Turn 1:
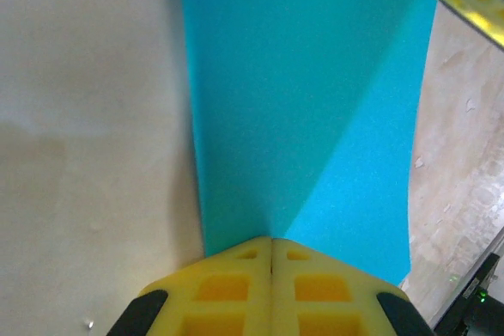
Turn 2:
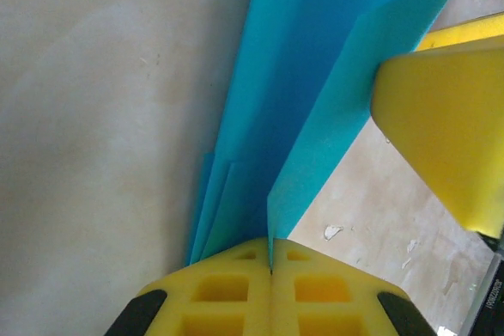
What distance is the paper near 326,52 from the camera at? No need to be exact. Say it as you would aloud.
three inches
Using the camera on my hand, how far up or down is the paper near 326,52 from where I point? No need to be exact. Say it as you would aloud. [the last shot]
up: two inches
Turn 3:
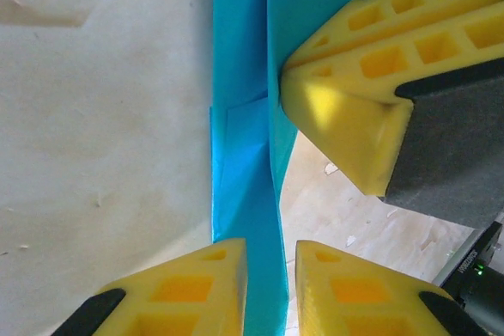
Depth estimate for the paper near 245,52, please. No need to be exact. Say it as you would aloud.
four inches
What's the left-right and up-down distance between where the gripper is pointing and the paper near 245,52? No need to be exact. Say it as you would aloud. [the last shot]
left: zero inches and up: two inches
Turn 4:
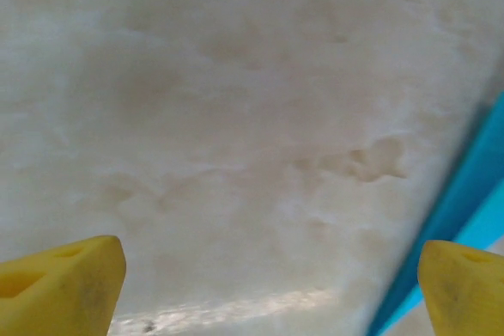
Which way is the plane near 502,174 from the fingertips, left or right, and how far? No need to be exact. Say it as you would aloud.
right: six inches
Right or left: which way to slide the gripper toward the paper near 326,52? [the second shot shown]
right
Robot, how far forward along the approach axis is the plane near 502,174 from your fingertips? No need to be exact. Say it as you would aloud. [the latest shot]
four inches
